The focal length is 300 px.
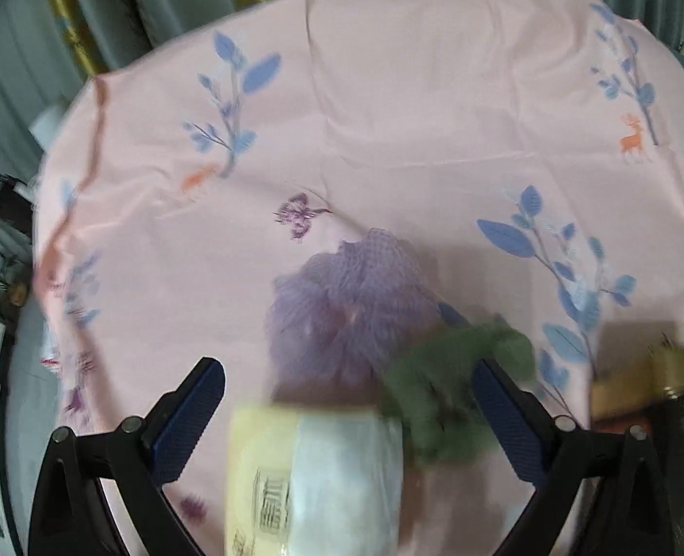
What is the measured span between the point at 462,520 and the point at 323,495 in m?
0.097

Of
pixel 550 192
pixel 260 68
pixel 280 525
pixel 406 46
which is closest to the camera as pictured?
pixel 280 525

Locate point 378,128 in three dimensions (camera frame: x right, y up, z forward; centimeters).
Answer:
(4.2, 17.5, 31.9)

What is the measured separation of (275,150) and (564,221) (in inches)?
13.07

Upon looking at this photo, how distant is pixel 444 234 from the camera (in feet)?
0.799

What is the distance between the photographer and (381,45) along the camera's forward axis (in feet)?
0.899

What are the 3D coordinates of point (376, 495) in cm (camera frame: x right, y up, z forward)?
(1.6, -10.6, 11.7)

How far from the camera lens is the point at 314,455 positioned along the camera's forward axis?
13.0 cm

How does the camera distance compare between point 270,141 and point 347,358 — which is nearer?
point 347,358

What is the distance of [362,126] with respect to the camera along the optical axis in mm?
323

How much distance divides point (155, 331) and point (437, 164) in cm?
33.2

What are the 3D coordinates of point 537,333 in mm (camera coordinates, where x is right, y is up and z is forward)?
(143, -41, 184)

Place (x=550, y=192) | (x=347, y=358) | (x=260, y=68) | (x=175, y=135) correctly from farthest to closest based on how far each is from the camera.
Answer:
(x=175, y=135) > (x=260, y=68) > (x=550, y=192) > (x=347, y=358)

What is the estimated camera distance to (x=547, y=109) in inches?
10.48

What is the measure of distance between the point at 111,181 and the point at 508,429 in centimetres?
55.9

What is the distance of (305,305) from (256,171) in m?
0.216

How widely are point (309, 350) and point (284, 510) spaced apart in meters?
0.098

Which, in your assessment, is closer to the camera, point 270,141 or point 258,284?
point 258,284

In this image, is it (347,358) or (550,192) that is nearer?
(347,358)

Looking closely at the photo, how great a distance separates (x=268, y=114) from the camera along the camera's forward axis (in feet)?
1.095

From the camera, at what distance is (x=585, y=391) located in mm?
151

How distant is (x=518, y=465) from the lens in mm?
62

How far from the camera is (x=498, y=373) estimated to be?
0.290ft
